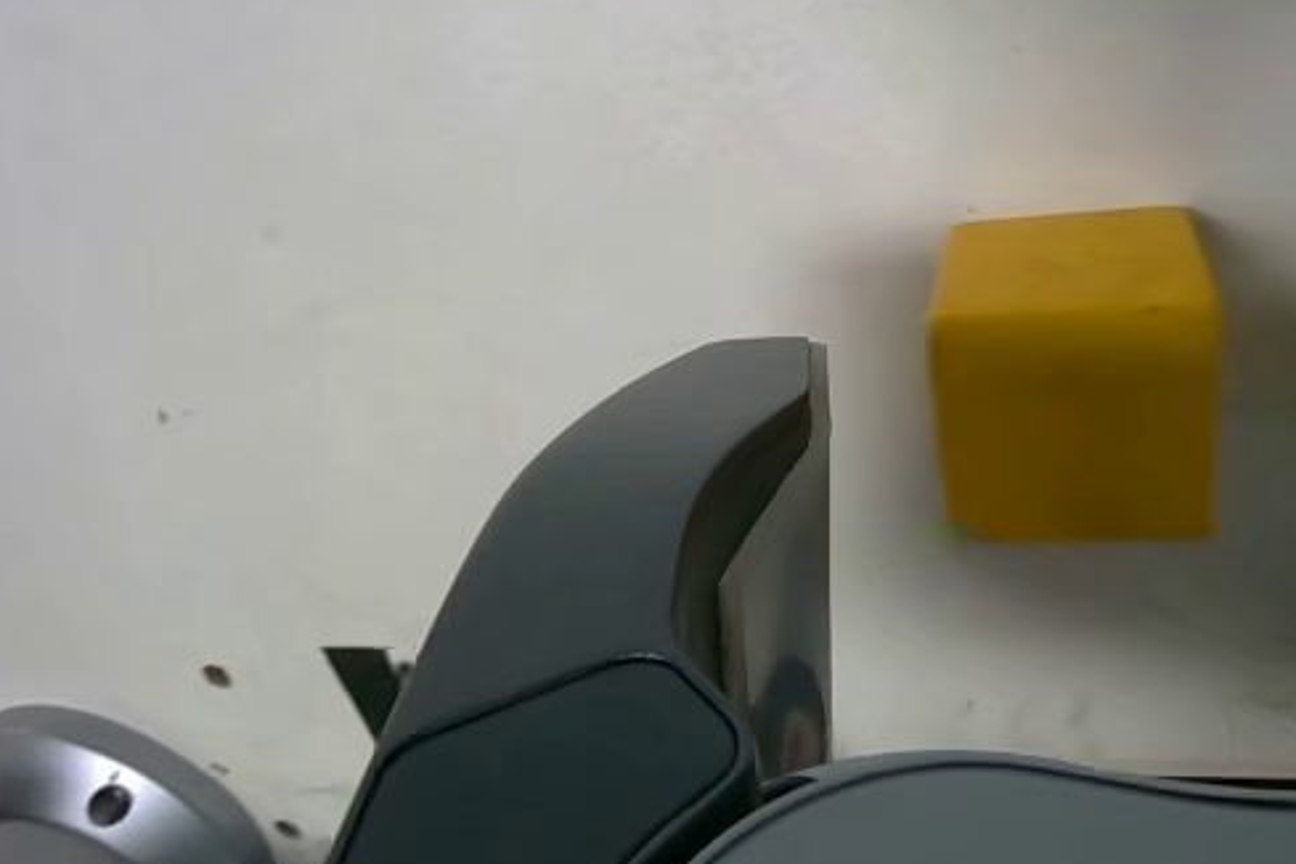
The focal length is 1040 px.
How wide do my fingers need to spread to hold the yellow cube at x=1072, y=322? Tell me briefly.
=> Somewhere near 3.8 cm.
Distance of the yellow cube at x=1072, y=322 from the lens? Tell me briefly.
=> Roughly 13.9 cm from the viewpoint.
